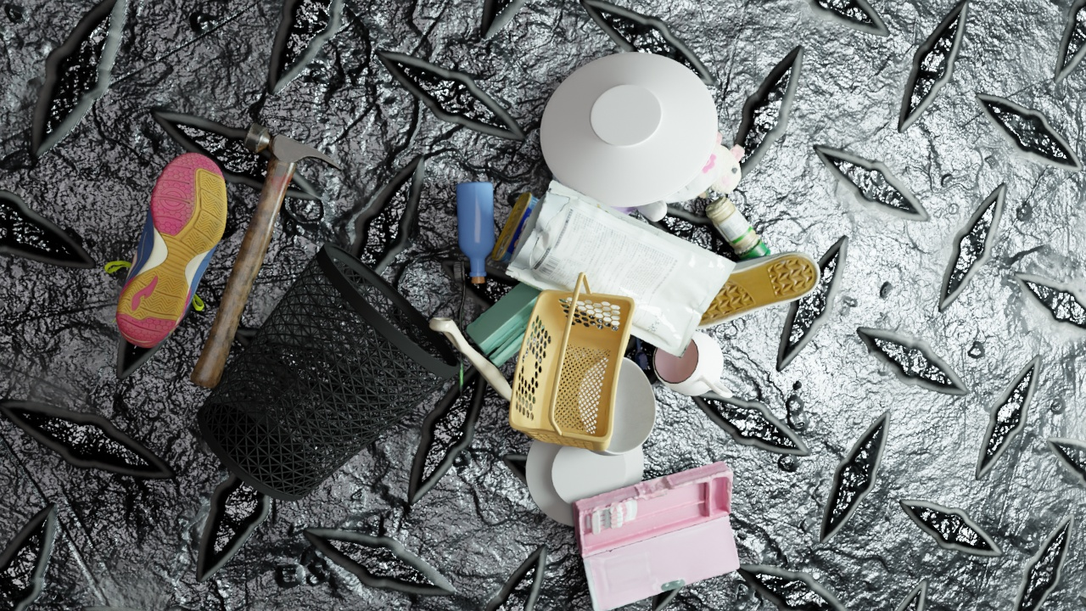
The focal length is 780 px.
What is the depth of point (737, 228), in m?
1.08
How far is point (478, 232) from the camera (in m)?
1.00
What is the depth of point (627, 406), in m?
1.03
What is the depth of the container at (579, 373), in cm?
93.0
